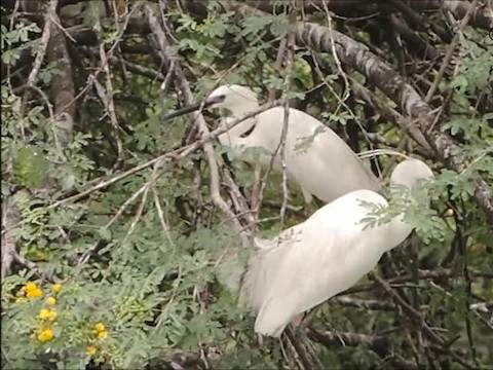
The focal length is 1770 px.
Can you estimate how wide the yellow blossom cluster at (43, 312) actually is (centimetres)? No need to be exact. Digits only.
6
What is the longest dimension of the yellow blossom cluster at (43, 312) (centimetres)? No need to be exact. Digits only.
9
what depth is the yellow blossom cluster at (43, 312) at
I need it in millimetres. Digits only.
2595
